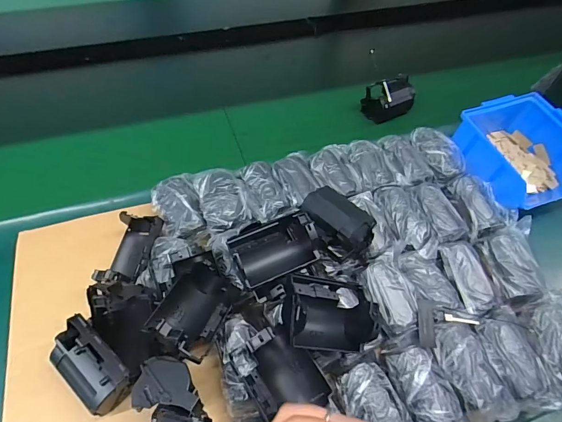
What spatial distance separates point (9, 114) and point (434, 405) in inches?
28.46

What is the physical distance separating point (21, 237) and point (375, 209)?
37.3 centimetres

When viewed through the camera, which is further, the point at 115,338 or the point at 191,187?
the point at 191,187

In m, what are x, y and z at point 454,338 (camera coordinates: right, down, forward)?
(0.146, 0.106, 0.301)

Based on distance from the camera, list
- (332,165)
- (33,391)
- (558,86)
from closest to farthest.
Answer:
(33,391) < (332,165) < (558,86)

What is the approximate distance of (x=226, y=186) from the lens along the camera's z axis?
373 millimetres

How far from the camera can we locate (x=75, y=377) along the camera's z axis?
0.273m

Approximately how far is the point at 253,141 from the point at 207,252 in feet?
0.879

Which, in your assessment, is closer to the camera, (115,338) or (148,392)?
(148,392)

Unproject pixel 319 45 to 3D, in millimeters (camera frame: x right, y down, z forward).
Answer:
(120, -519, 1121)

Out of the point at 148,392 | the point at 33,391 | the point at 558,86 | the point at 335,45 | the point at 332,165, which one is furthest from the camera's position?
the point at 335,45

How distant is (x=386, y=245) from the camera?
34.8 cm

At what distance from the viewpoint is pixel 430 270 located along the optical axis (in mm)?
335

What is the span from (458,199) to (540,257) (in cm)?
12.8

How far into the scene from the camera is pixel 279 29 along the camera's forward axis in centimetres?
63.6

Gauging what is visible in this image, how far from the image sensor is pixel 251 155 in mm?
548

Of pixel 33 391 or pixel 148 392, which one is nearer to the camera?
pixel 148 392

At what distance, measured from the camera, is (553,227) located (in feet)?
1.370

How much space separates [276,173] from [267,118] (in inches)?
7.29

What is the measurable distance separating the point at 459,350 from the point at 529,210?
18.5 cm

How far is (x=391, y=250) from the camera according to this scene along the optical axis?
345mm

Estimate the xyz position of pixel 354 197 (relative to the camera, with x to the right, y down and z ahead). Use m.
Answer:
(0.077, -0.014, 0.375)

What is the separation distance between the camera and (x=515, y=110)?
1.562ft
